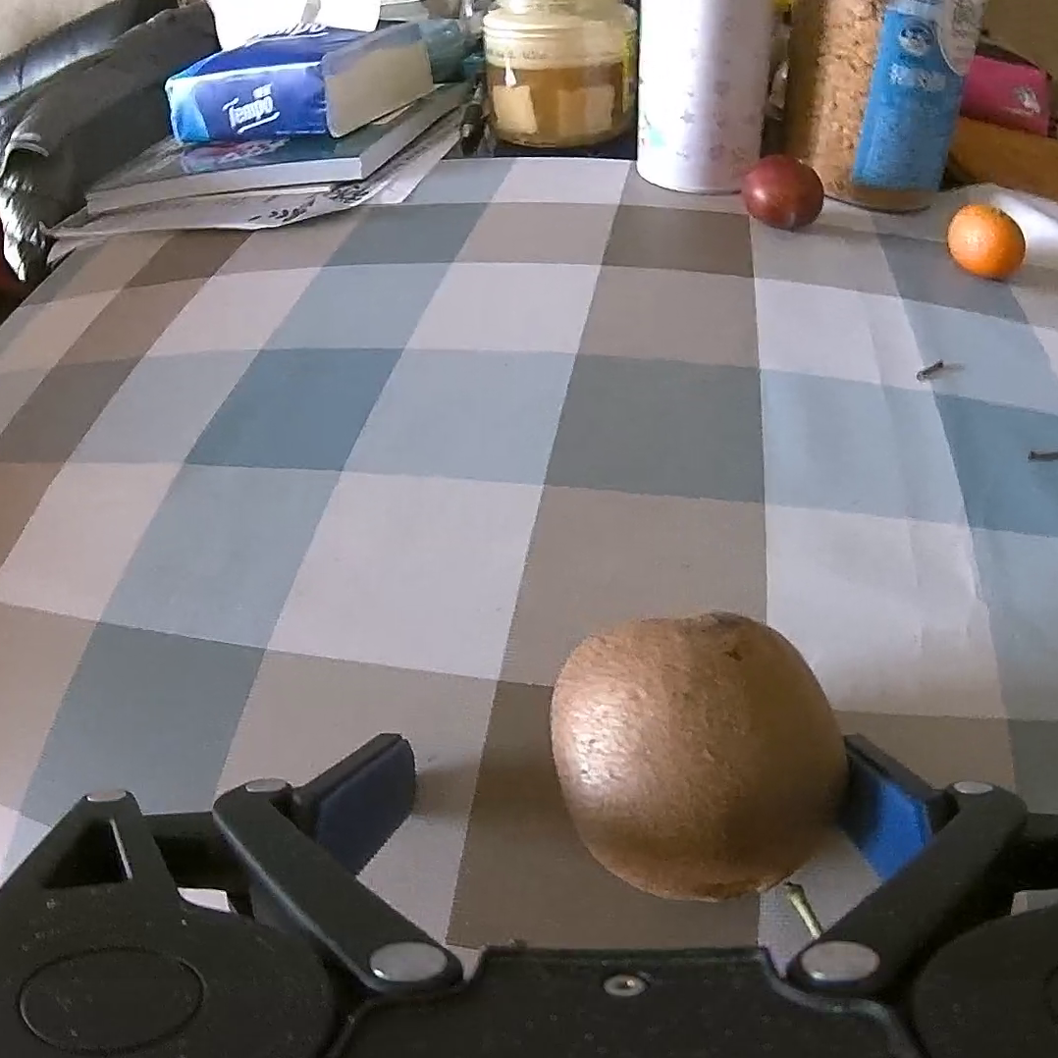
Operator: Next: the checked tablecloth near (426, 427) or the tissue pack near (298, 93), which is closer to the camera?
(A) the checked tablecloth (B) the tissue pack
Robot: (A)
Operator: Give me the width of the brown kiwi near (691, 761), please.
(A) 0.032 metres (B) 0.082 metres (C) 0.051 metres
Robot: (C)
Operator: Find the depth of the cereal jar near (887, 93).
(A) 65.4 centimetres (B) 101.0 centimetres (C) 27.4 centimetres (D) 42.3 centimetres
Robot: (C)
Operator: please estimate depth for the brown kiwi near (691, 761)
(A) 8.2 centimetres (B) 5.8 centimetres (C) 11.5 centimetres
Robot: (C)
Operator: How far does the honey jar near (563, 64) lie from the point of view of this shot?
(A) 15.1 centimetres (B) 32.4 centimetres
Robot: (B)
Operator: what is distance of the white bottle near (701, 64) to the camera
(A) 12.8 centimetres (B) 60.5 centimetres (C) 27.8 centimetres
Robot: (C)
